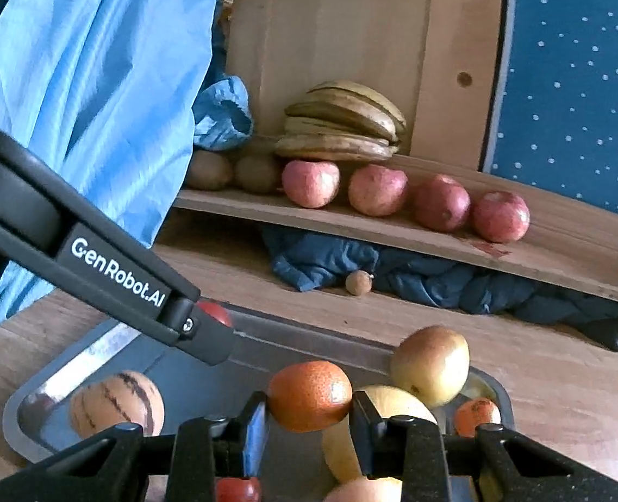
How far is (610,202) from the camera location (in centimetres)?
42.8

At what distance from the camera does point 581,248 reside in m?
0.438

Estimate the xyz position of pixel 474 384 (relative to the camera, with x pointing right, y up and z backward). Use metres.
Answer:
(0.123, -0.096, -0.271)

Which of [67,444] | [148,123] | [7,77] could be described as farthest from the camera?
[148,123]

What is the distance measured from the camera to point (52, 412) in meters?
0.203

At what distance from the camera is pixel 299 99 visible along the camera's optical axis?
479 millimetres

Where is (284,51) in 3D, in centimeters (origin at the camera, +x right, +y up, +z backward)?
(-3.2, 26.6, -49.1)

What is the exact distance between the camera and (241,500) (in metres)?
0.158

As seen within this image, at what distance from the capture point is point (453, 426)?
0.237 metres

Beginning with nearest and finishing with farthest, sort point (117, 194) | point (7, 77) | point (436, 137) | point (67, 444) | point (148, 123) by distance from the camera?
1. point (67, 444)
2. point (7, 77)
3. point (117, 194)
4. point (148, 123)
5. point (436, 137)

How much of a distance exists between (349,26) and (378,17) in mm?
38

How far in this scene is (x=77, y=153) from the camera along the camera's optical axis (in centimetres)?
33.4

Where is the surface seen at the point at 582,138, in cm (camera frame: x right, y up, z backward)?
(33.6, 15.2, -40.8)

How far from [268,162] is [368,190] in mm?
129

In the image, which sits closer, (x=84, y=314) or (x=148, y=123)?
(x=84, y=314)

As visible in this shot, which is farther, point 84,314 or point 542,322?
point 542,322

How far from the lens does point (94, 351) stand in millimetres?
253

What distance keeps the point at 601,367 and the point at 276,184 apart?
1.368 feet

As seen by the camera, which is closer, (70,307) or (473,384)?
(473,384)

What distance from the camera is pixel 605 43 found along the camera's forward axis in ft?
1.154

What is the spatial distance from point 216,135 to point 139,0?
192mm

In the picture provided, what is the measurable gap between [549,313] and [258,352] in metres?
0.320

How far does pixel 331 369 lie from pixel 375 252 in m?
0.287
